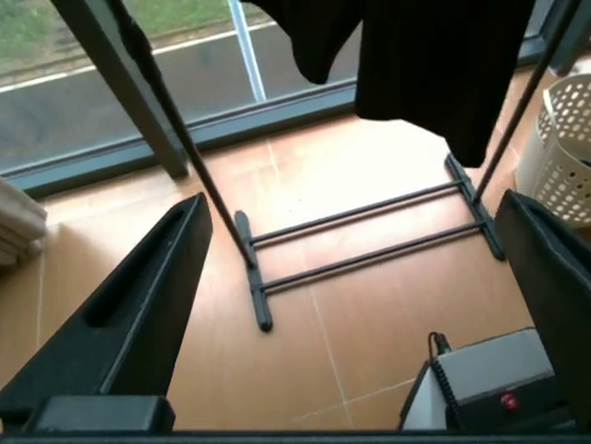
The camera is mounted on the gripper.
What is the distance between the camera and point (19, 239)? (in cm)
Roughly 122.1 cm.
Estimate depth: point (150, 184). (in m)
Roughly 1.331 m.
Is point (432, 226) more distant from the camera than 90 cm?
Yes.
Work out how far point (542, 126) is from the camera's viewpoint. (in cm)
Roughly 99.9 cm.
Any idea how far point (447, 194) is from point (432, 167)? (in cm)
Roughly 10.4 cm.
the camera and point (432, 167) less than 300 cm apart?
Yes.
